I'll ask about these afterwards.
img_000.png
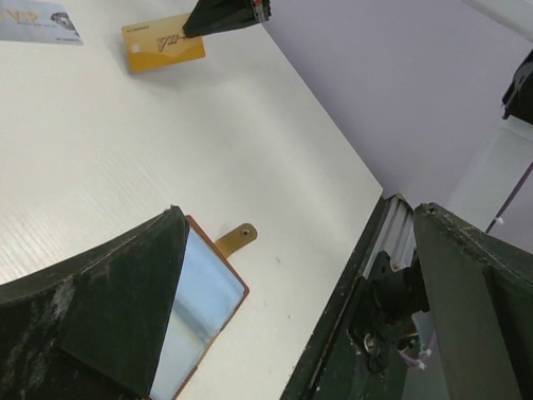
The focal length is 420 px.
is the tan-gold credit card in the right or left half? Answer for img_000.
Left.
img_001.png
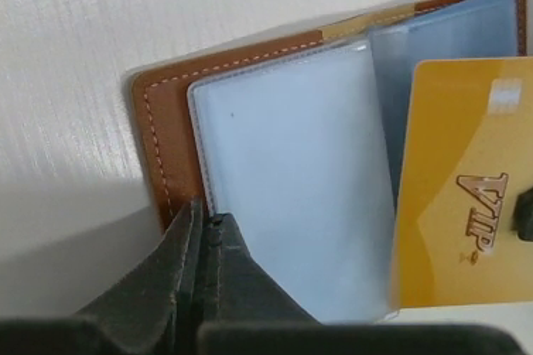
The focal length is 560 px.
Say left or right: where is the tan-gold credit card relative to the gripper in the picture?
Right.
